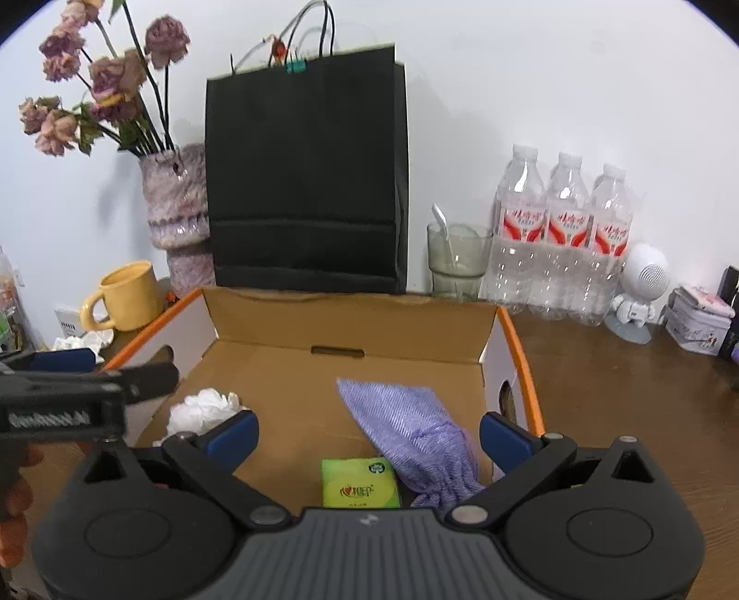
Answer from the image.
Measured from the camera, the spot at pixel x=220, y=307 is 37cm away.
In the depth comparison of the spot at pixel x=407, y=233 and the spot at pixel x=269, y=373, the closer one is the spot at pixel x=269, y=373.
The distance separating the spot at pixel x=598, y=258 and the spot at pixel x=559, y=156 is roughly 14cm.
